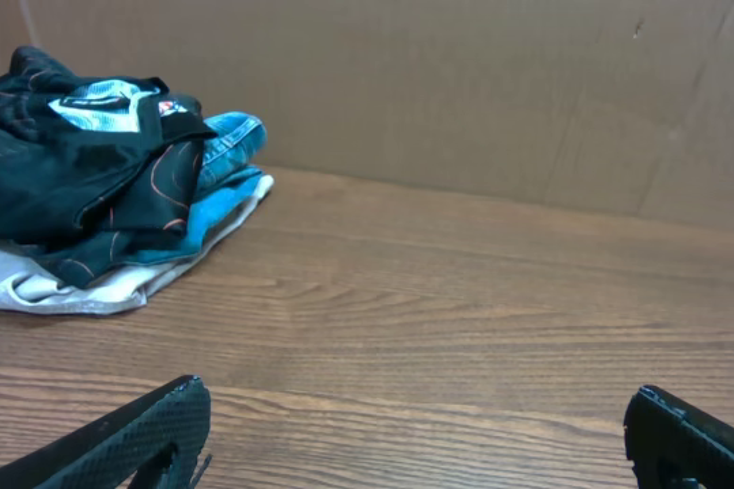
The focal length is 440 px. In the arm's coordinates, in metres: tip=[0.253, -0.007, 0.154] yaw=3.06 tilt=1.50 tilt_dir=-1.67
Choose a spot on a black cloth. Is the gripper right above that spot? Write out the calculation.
Black cloth: at (89, 189)
Where the gripper would land: below the picture
Offset right in the picture: about -0.227 m
Offset up in the picture: about 0.225 m
Picture right, in the arm's axes = (cos(yaw), sin(yaw)) = (cos(3.06), sin(3.06)) = (-0.997, 0.082)
Picture up, in the arm's axes = (-sin(yaw), cos(yaw)) = (-0.082, -0.997)
Move = offset right * picture right + offset up * picture up = -0.227 * (-0.997, 0.082) + 0.225 * (-0.082, -0.997) = (0.208, -0.243) m
New position = tip + move = (0.253, -0.007) + (0.208, -0.243) = (0.461, -0.250) m
Distance to move = sqrt(0.208^2 + (-0.243)^2) = 0.320 m
Lined up (within 0.02 m)? 0.320 >= 0.02, so no
